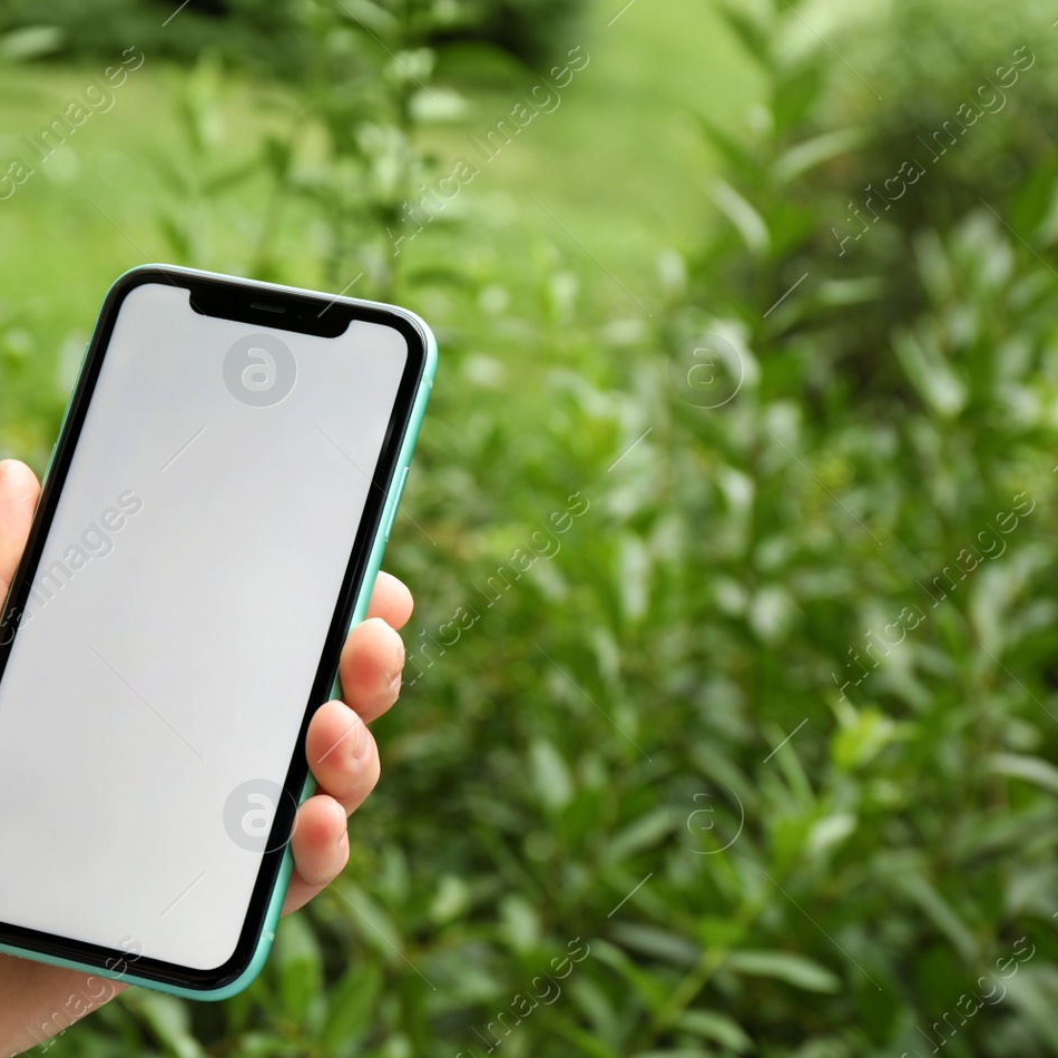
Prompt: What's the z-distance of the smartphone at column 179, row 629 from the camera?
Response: 0.383 m

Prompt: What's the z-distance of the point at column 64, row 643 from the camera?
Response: 0.386 m

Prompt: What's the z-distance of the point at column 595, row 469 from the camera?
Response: 0.522 m

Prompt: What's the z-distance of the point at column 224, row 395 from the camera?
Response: 0.390 m

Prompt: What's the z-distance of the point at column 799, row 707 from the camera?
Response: 0.511 m

